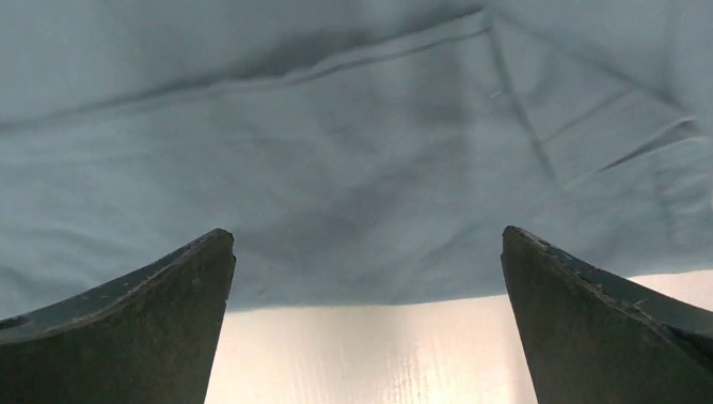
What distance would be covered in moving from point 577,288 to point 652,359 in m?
0.026

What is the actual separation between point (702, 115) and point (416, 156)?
0.131m

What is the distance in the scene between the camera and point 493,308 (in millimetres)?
247

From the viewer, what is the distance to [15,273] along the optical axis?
28.0cm

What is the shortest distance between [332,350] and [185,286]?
174 mm

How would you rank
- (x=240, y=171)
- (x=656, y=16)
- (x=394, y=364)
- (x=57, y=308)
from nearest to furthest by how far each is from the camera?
1. (x=57, y=308)
2. (x=656, y=16)
3. (x=240, y=171)
4. (x=394, y=364)

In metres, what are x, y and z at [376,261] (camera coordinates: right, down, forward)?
(0.011, 0.031, 0.247)

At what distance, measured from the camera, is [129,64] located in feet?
0.751

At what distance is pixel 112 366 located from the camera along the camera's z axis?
0.081m

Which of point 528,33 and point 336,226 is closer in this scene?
point 528,33

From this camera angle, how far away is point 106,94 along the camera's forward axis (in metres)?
0.236

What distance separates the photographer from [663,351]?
0.067 m

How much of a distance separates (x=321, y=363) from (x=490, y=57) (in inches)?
7.59

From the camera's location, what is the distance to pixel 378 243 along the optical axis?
243mm

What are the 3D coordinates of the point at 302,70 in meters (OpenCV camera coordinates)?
(-0.026, -0.063, 0.218)

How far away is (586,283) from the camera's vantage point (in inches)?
3.68

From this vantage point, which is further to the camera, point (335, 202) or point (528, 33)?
point (335, 202)

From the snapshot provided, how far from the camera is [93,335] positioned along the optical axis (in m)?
0.075

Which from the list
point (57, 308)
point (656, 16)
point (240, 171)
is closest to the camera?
point (57, 308)

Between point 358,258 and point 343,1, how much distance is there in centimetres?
12.8

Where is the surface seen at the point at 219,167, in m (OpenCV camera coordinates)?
(-0.071, -0.018, 0.240)

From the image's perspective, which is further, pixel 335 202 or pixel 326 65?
pixel 335 202

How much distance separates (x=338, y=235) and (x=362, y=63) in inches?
3.51
